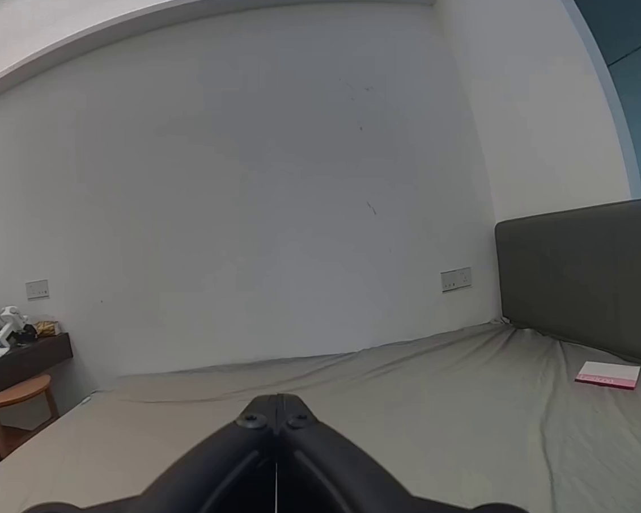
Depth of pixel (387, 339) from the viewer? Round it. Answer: Roughly 59 inches from the viewpoint.
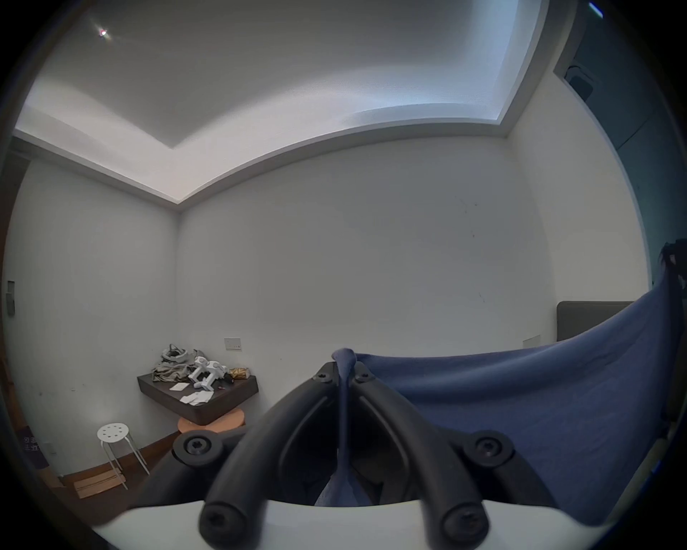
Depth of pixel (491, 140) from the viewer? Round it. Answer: Roughly 44 inches from the viewpoint.
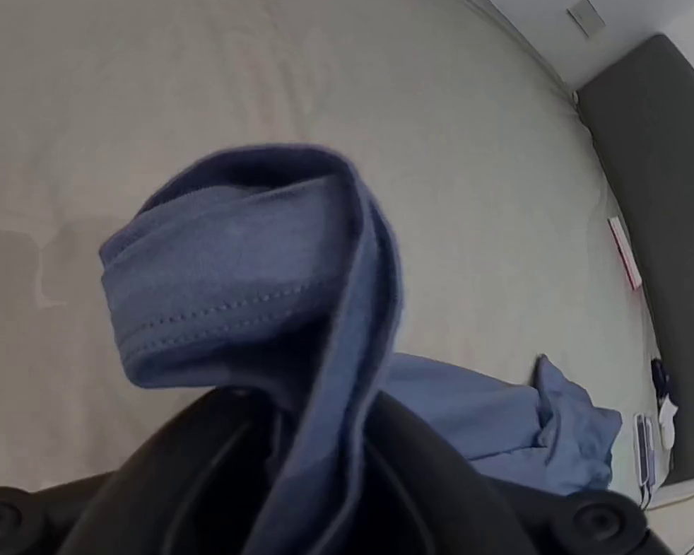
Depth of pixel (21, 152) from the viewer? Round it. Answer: Roughly 7 inches from the viewpoint.
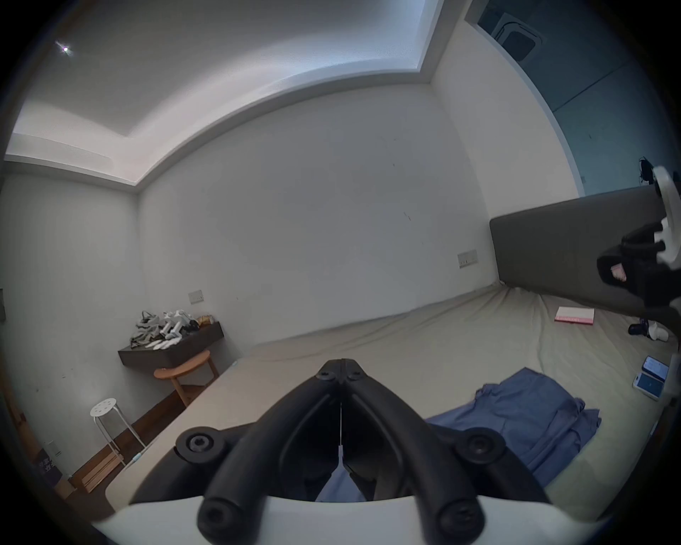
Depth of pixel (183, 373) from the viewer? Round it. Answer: Roughly 33 inches from the viewpoint.
